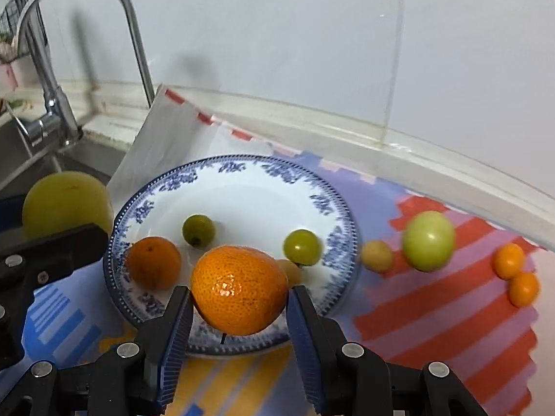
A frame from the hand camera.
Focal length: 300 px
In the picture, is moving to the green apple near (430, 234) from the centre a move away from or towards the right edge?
towards
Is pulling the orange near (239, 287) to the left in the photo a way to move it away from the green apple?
yes
